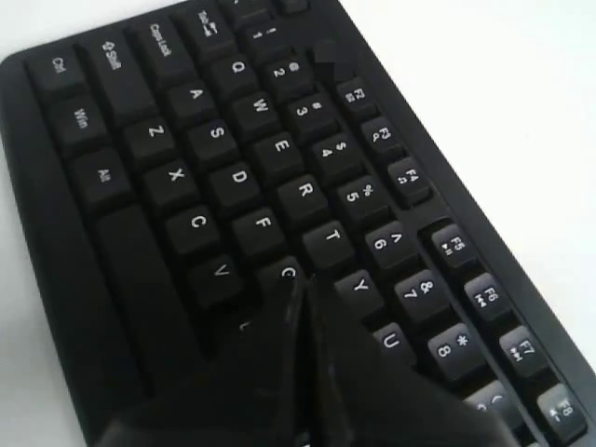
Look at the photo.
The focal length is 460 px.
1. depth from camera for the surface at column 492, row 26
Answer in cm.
22.1 cm.
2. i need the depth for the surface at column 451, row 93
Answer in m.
0.204 m.
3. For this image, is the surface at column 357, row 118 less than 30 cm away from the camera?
Yep.
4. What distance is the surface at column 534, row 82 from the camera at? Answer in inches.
8.3 in.
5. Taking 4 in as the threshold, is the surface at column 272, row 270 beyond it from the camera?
Yep.
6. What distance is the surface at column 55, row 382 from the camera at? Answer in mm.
142 mm.
